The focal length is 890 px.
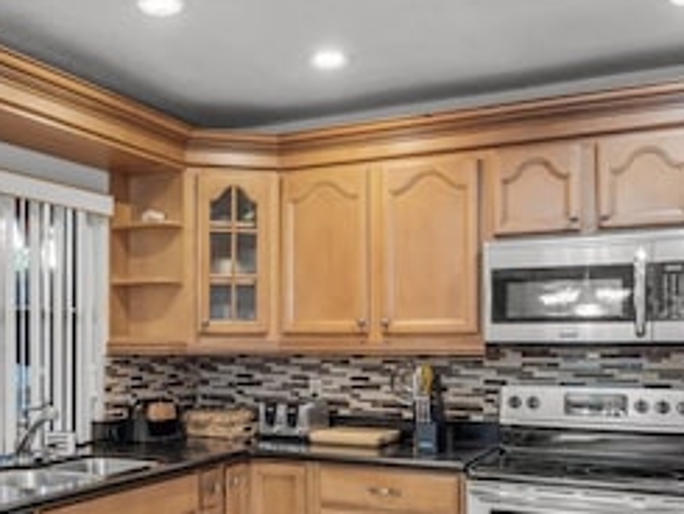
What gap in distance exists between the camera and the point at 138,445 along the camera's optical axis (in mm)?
3845

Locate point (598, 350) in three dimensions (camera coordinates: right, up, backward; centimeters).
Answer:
(103, -40, -384)

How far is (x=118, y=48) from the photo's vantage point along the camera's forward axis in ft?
10.9

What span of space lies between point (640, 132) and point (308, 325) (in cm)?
151

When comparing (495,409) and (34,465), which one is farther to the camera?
(495,409)

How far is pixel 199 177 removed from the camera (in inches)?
161

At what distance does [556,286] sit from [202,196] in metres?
1.58

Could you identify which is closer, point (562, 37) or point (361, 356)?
point (562, 37)

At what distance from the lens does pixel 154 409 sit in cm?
400

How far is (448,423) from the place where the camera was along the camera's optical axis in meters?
4.05

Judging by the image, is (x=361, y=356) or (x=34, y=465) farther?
(x=361, y=356)

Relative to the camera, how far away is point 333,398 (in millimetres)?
4312

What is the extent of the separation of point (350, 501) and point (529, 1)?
1.92 meters

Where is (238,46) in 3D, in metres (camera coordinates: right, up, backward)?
(-0.39, 0.76, -3.39)

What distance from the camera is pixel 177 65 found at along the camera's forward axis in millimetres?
3564

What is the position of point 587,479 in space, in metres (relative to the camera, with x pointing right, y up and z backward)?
(0.85, -0.79, -3.22)

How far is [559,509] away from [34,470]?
1.95m

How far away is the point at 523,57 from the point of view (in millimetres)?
3681

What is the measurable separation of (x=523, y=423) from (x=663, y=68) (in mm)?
1509

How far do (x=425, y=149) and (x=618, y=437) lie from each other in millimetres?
1420

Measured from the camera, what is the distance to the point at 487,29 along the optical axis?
336 cm
